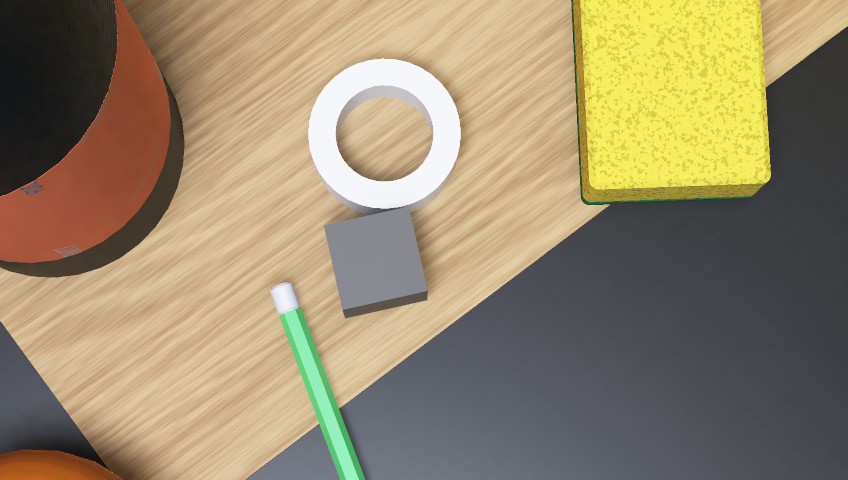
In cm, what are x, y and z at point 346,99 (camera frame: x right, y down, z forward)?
(-2.5, -4.6, 66.2)

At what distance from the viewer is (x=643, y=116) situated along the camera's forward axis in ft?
2.116

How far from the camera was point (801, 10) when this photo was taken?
0.687 m

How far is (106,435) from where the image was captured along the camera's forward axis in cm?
66.6

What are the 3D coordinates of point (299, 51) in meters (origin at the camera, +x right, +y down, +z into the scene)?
(-0.042, -0.064, 0.684)

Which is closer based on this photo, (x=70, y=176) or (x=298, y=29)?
(x=70, y=176)

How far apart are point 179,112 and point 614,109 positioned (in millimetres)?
146

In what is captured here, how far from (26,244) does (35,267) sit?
52 millimetres

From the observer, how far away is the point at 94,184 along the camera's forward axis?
22.31 inches

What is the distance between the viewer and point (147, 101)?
1.922ft

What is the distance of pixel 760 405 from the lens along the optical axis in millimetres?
671

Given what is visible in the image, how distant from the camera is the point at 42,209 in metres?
0.554

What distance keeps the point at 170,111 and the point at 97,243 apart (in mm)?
48

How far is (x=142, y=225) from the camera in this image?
657 millimetres

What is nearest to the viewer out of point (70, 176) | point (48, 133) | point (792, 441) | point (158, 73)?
point (48, 133)

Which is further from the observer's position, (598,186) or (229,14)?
(229,14)

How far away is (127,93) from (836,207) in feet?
0.841
